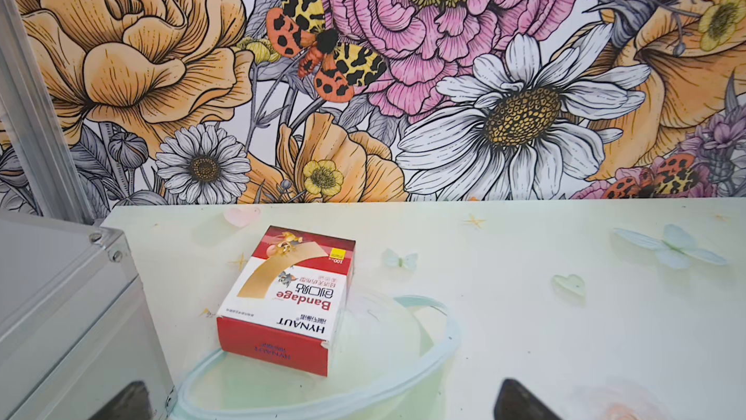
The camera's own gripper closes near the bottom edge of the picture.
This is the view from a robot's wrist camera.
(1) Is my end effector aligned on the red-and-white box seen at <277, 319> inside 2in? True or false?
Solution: false
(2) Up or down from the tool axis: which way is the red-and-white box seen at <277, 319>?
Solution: down
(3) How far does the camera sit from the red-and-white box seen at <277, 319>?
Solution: 11.9in
